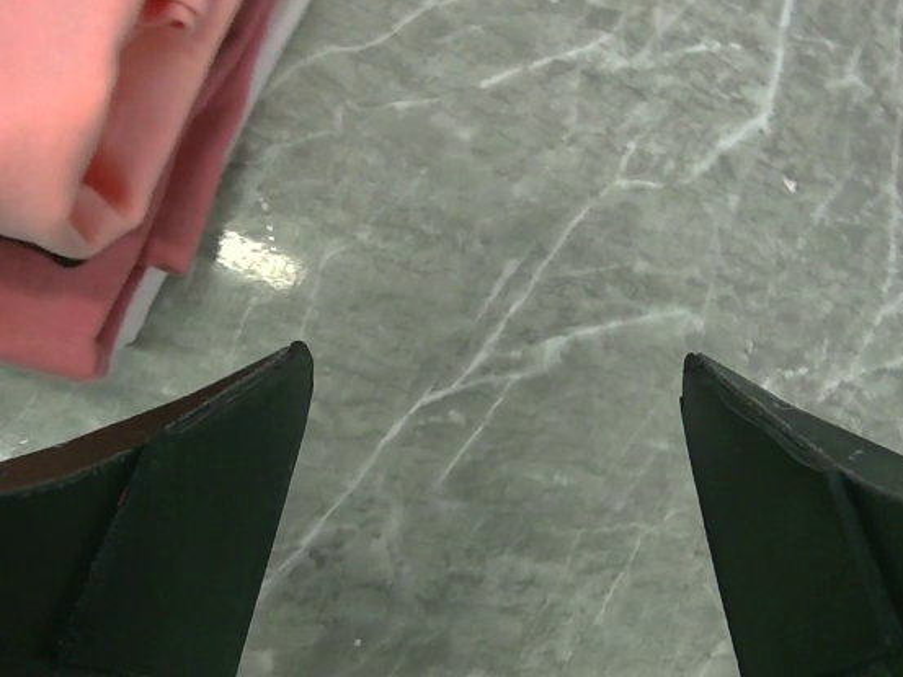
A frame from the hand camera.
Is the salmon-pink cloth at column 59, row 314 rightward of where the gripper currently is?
no
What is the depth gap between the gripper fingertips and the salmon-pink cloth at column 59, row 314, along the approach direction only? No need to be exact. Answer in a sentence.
The forward offset of the salmon-pink cloth at column 59, row 314 from the gripper's fingertips along the gripper's axis is 0.02 meters.
